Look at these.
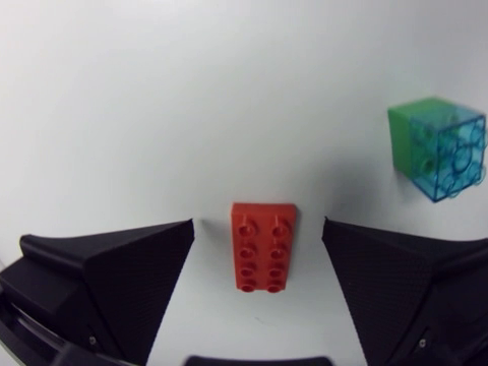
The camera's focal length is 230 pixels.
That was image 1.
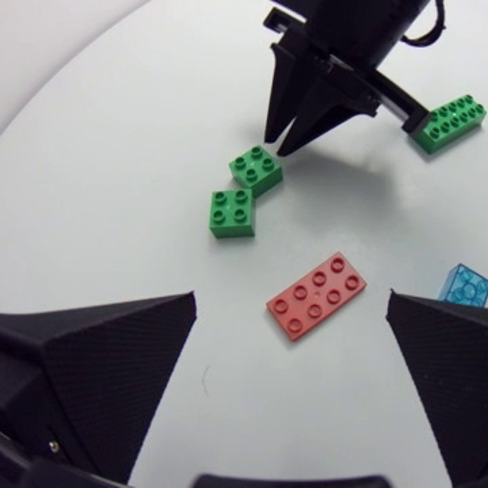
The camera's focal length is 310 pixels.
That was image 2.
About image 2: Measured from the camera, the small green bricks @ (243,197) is 9 inches away.
